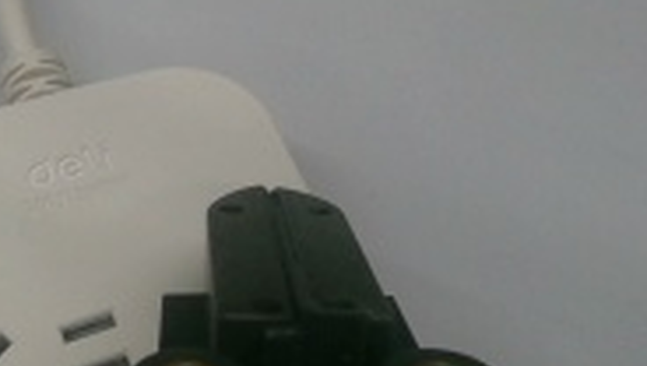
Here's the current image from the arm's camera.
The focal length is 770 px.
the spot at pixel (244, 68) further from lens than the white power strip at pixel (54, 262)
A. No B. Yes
B.
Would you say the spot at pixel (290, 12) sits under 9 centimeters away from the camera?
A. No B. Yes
A.
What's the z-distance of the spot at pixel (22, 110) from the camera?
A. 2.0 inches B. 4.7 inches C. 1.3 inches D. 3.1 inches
B.
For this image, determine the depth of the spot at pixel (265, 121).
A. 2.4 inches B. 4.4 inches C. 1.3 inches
B.
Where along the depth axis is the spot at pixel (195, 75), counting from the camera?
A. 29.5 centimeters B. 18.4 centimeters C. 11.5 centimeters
C.
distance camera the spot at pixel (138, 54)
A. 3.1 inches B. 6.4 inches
B.
